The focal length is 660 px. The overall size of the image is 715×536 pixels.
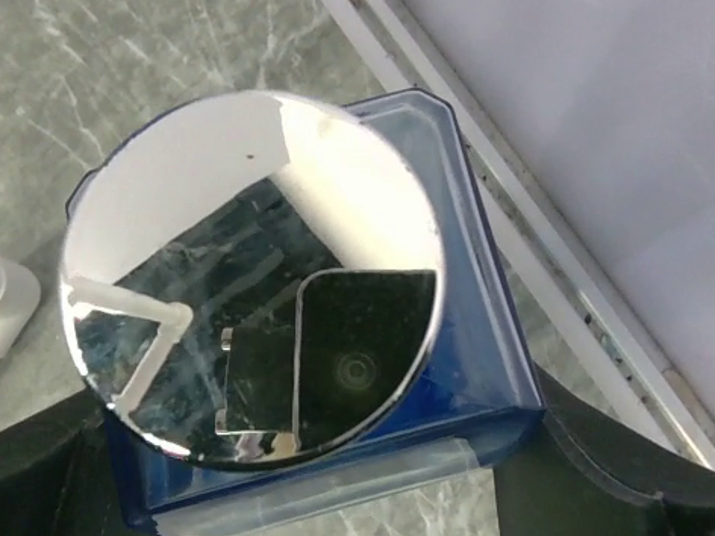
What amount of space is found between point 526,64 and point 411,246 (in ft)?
0.931

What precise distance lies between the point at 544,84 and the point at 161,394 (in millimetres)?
300

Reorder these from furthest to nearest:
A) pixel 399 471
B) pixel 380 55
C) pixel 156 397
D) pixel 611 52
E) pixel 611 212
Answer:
pixel 380 55, pixel 611 212, pixel 611 52, pixel 399 471, pixel 156 397

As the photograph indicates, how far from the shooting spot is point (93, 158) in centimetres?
38.9

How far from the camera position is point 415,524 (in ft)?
1.135

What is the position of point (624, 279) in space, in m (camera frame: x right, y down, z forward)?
(0.156, 0.007, 0.380)

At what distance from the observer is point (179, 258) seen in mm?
88

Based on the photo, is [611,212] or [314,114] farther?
[611,212]

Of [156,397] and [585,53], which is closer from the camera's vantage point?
[156,397]

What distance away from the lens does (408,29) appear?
0.414 metres

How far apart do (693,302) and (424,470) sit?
0.900 ft

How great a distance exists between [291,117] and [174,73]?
13.28 inches

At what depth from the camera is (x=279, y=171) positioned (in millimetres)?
89

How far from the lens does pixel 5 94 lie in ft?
1.308

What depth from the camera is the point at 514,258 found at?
37.5 centimetres

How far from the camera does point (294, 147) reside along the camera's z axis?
89 mm

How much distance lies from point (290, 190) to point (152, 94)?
340 millimetres

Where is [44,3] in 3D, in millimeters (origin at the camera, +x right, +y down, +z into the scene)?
(-194, -164, 409)

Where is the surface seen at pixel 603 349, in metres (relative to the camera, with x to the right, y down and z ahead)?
(0.139, 0.046, 0.368)

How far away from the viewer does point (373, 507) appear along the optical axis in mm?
348

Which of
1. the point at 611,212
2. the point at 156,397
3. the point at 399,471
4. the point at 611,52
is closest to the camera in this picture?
the point at 156,397

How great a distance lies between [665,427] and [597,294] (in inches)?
3.28

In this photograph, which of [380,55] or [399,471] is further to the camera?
[380,55]
